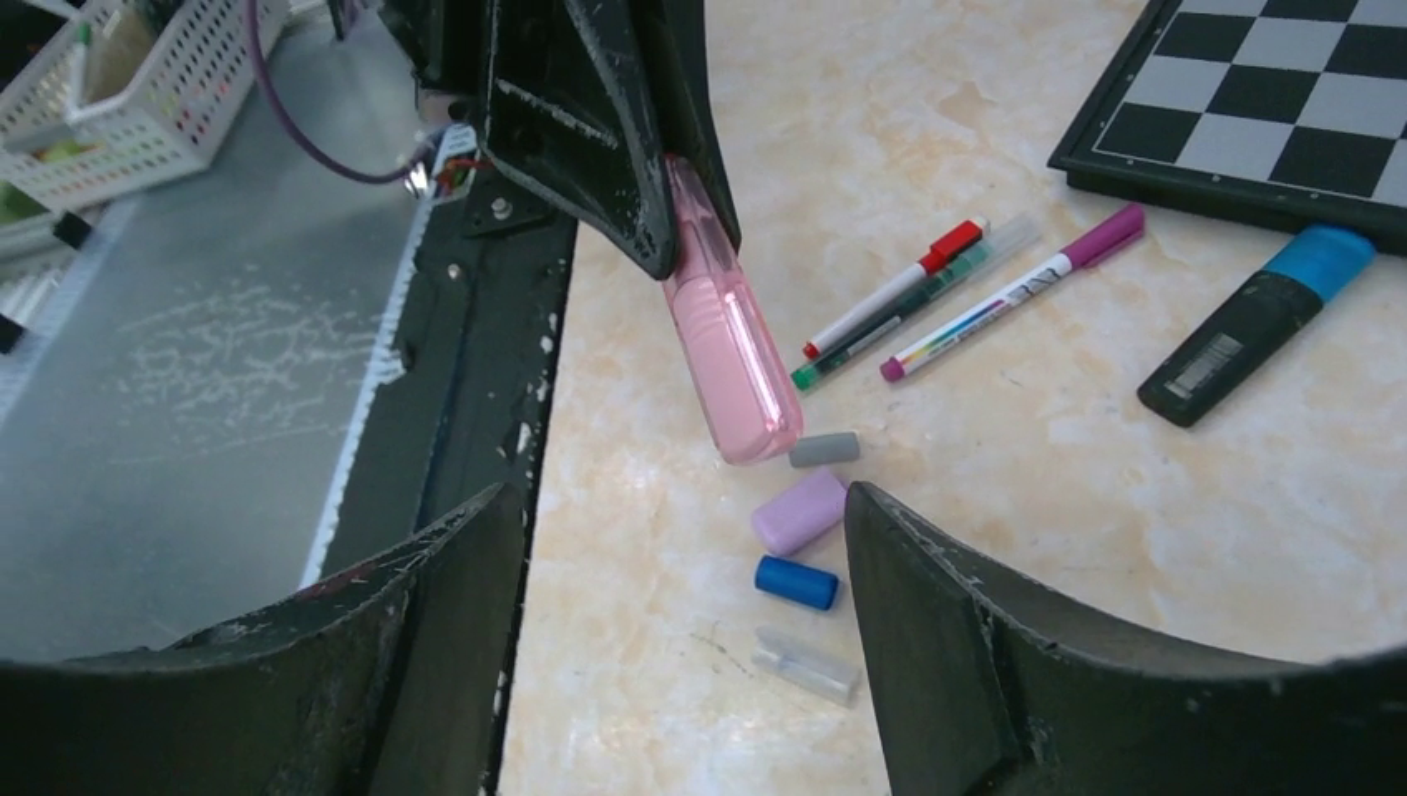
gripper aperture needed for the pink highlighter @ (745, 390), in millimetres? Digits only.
21
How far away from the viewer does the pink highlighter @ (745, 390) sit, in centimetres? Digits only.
17.4
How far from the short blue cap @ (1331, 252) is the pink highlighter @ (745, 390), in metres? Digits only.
0.271
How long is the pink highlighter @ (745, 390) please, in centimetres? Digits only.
7.4
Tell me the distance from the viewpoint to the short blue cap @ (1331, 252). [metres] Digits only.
0.284
